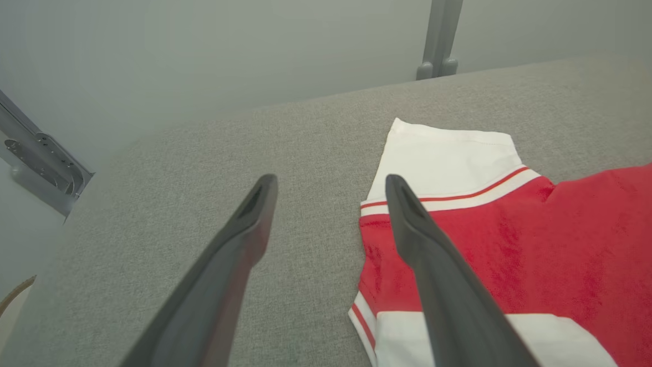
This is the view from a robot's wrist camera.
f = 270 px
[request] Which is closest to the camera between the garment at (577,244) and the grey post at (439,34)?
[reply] The garment.
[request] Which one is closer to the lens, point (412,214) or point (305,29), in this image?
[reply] Point (412,214).
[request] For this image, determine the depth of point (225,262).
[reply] 2.8 inches.
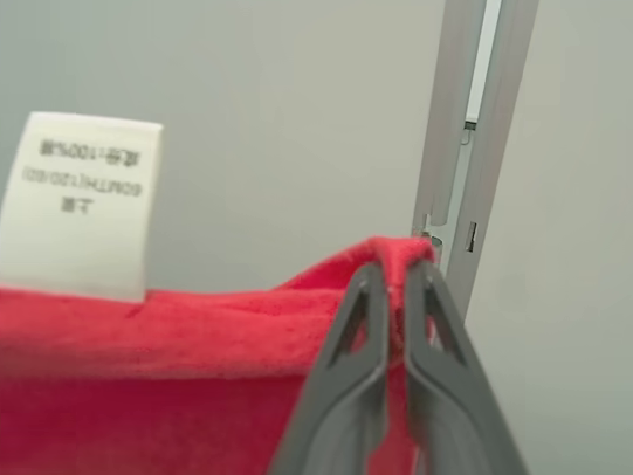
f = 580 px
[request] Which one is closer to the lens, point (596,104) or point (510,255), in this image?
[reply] Point (596,104).
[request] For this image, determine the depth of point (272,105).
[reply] 20.2 inches.
